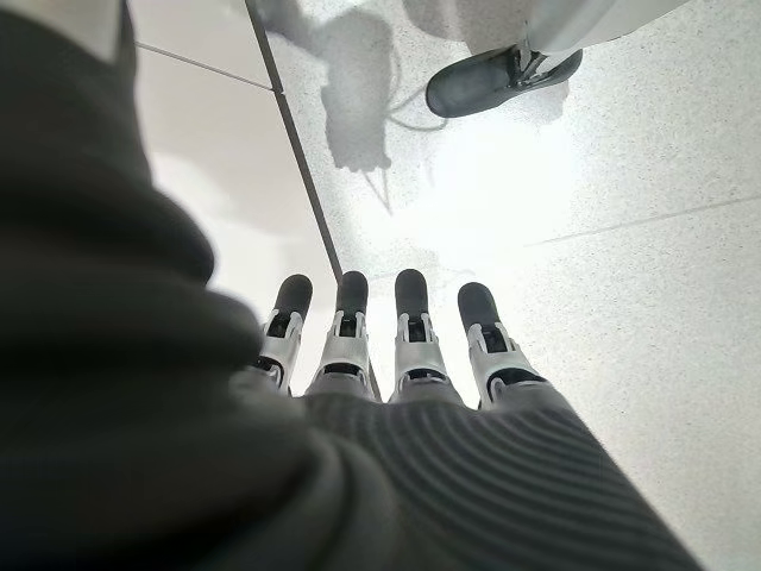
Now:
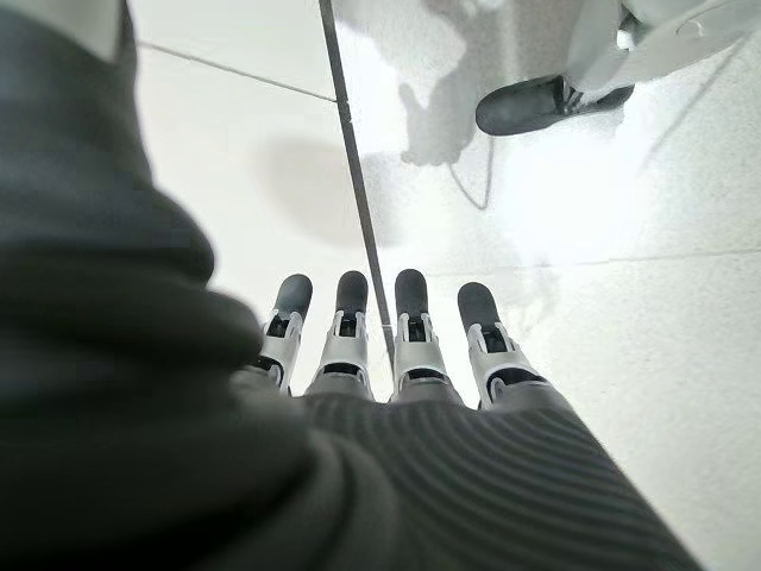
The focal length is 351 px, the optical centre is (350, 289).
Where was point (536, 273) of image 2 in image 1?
[504, 256]
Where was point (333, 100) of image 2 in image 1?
[269, 88]
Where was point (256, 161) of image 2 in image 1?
[189, 156]
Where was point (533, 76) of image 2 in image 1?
[479, 51]
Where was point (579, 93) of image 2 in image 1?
[542, 57]
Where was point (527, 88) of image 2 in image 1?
[478, 62]
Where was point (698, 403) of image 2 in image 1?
[670, 363]
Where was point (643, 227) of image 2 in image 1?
[602, 198]
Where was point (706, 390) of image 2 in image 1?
[676, 349]
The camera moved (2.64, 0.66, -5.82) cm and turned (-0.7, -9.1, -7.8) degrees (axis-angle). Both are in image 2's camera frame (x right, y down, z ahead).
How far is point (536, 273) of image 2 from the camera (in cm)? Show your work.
In image 1: (504, 256)
Lens distortion: small
With the camera's turn undone = (504, 256) rotated by (0.7, 9.1, 7.8) degrees = (580, 276)
Parallax in x = 580 − 536 = 44 px
Pixels from centre = 580 − 350 = 230 px
Depth = (focal length × move right − pixels from centre × move ahead) ÷ parallax = (351 × 2.64 − 230 × (-5.82)) ÷ 44 = (926.64 − (-1338.6)) ÷ 44 = 2265.24 ÷ 44 = 51.5 cm
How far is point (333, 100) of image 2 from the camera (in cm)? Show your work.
In image 1: (269, 88)
Lens distortion: small
With the camera's turn undone = (269, 88) rotated by (0.7, 9.1, 7.8) degrees = (353, 81)
Parallax in x = 353 − 333 = 20 px
Pixels from centre = 353 − 350 = 3 px
Depth = (focal length × move right − pixels from centre × move ahead) ÷ parallax = (351 × 2.64 − 3 × (-5.82)) ÷ 20 = (926.64 − (-17.46)) ÷ 20 = 944.1 ÷ 20 = 47.2 cm
